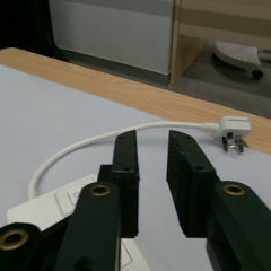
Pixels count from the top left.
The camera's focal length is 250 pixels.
What's the distance from my viewpoint to the plug at (232, 129) (centimeters)?
The depth is 27.3 centimeters.
Which is closest to the camera between the spot at (269, 142) and the spot at (263, 45)?
The nearer one is the spot at (269, 142).
i need the depth for the spot at (91, 15)
I need it in centimeters.
That's 152.9 centimeters.
Let me know the depth of the spot at (149, 220). I need it in centimeters.
22.6 centimeters or so.
